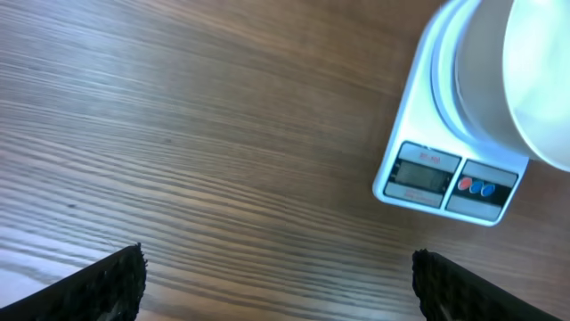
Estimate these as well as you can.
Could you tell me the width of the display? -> Probably around 2.0cm.
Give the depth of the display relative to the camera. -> About 27.2cm from the camera.
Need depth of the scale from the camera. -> About 27.8cm.
